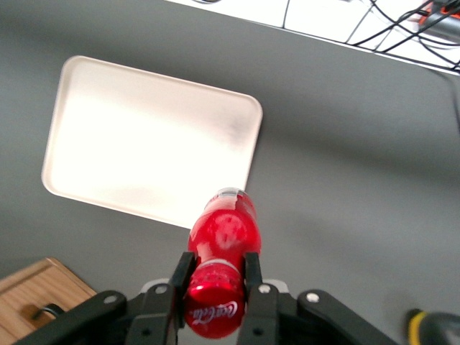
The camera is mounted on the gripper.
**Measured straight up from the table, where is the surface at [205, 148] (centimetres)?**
0.0cm

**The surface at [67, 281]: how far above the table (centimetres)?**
2.7cm

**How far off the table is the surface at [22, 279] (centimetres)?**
7.2cm

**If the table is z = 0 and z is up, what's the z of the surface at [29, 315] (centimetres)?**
11.2cm

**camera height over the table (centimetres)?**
52.2cm

